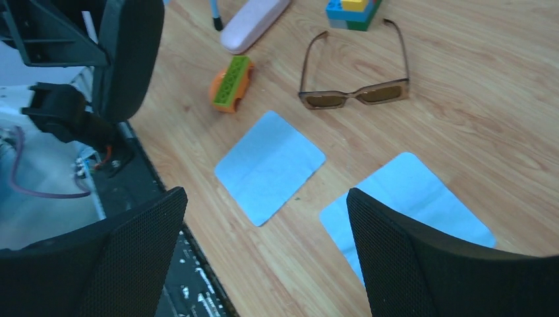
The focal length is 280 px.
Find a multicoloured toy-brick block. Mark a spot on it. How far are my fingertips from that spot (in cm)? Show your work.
Where the fingertips would meet: at (265, 194), depth ≈ 14.9 cm
Multicoloured toy-brick block: at (346, 19), depth ≈ 44.1 cm
Ahead = object depth − fingertip depth = 44.1 − 14.9 = 29.2 cm
Right of the fingertips ≈ 11.4 cm
Down from the fingertips ≈ -23.4 cm
Distance = √(ahead² + right² + down²) = √(29.2² + 11.4² + (-23.4)²) = 39.1 cm
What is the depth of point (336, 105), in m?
0.408
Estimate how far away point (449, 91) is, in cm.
35.7
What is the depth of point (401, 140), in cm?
35.8
